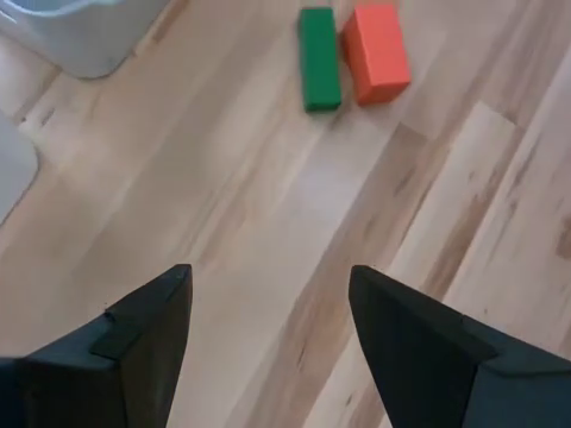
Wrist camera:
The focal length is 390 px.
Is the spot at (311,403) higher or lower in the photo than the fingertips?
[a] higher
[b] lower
b
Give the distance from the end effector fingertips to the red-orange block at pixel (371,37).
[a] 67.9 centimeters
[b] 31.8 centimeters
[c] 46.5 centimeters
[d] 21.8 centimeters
d
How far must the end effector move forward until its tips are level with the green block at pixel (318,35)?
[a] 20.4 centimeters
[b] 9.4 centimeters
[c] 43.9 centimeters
a
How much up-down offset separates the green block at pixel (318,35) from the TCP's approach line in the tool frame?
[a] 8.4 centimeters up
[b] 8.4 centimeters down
a
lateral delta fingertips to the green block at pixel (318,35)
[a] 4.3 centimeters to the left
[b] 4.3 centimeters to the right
b
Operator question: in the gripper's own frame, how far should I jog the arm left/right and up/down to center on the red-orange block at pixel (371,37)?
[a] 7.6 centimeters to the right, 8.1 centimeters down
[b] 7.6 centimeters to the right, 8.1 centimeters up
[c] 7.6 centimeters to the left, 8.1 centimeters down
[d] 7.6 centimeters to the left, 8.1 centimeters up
b
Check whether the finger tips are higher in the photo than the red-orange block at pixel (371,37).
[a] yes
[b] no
b
